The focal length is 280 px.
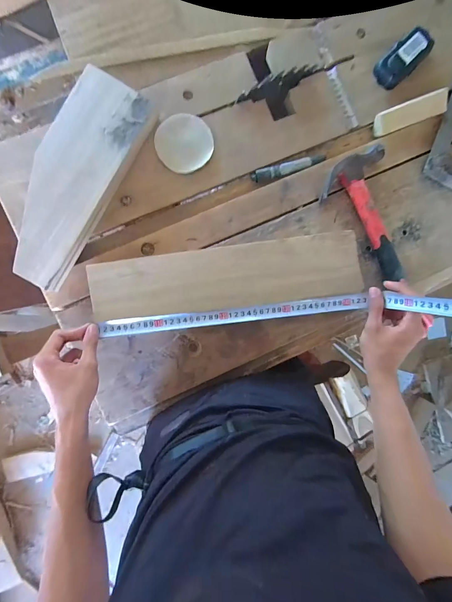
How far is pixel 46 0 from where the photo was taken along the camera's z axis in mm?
486

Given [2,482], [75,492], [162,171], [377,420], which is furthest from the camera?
[2,482]

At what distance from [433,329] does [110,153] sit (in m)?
1.718

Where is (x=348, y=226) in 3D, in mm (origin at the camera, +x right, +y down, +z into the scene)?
(214, -129, 490)

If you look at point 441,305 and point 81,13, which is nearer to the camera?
point 441,305

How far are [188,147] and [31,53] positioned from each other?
14.83 inches

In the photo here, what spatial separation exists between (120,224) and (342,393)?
719 mm

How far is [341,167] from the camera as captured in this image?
1.501 ft

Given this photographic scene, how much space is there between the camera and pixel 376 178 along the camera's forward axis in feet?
1.644

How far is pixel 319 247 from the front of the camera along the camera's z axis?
452mm

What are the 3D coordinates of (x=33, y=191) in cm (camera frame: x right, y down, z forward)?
(-28.6, -16.4, 42.0)

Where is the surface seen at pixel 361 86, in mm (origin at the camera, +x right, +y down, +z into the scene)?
(237, -376, 493)

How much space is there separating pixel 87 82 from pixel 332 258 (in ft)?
1.503

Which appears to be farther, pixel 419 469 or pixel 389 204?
pixel 389 204

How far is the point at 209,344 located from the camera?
477 millimetres

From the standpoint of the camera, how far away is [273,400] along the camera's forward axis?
437 millimetres

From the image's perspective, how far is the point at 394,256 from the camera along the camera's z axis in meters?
0.480

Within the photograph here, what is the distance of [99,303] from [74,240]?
10.4 cm

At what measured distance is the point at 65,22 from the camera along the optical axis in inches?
19.44

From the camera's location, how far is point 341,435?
2.572ft

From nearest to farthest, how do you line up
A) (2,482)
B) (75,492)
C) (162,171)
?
(75,492) < (162,171) < (2,482)

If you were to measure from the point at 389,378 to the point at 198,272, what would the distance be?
32.4cm

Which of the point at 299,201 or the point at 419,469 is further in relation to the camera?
the point at 299,201
